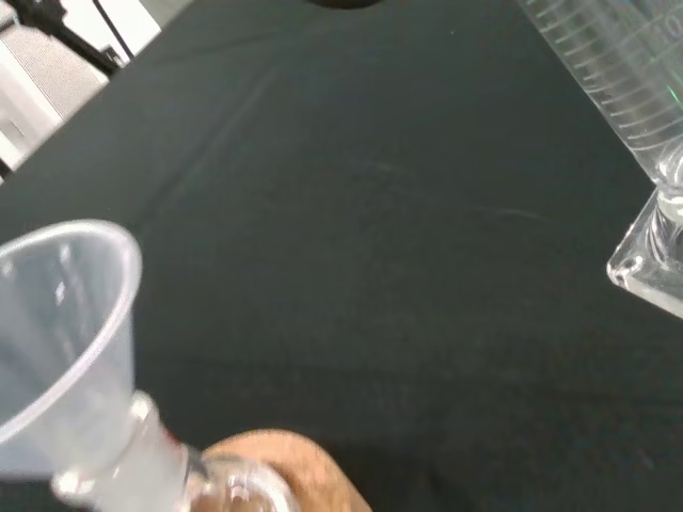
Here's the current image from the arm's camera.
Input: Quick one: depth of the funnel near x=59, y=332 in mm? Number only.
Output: 156
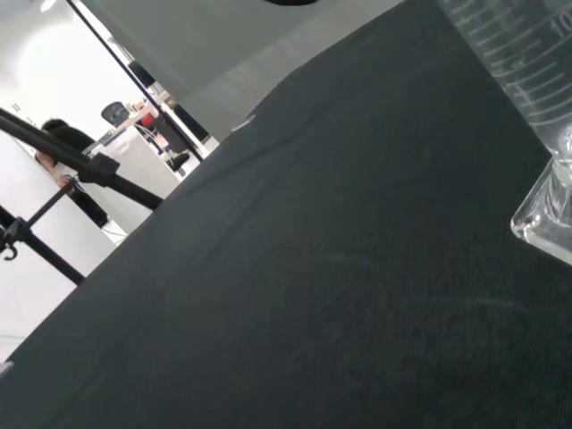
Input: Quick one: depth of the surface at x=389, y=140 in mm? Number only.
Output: 339
